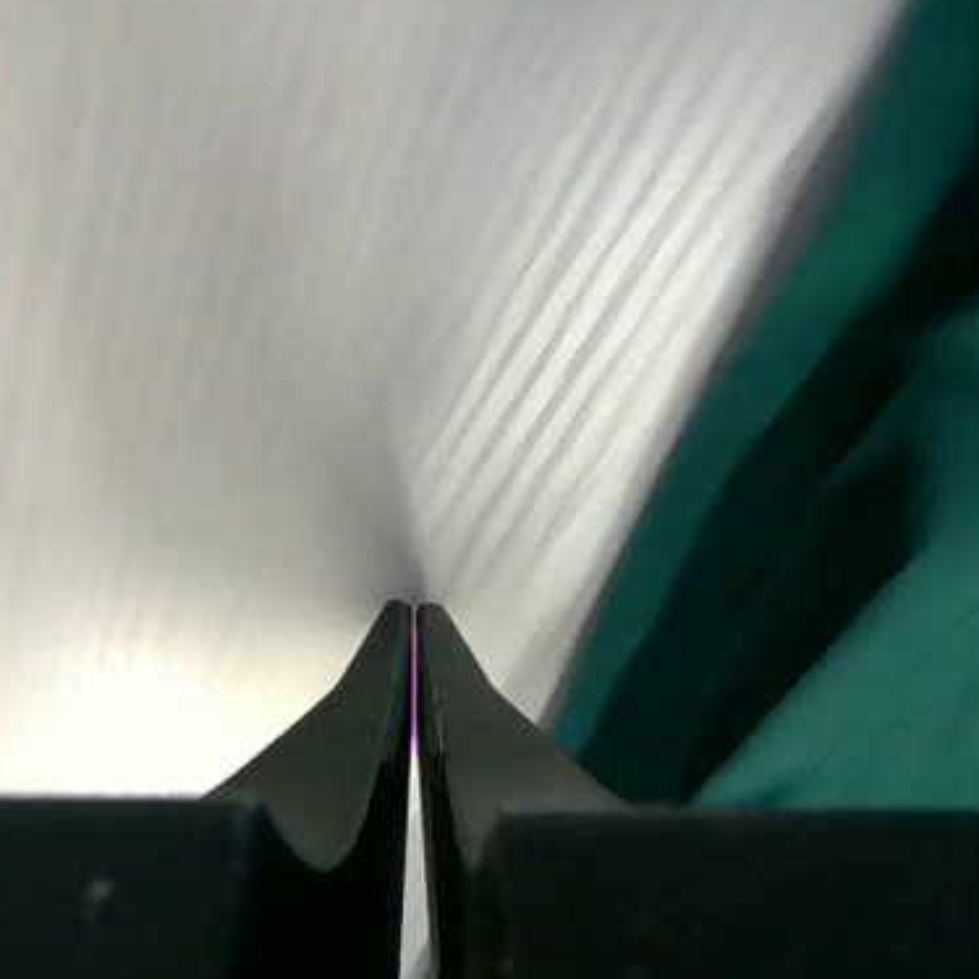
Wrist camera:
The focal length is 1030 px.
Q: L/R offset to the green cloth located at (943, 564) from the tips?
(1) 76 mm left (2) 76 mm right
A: (2)
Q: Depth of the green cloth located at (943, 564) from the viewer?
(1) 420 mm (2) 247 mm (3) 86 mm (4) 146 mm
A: (4)
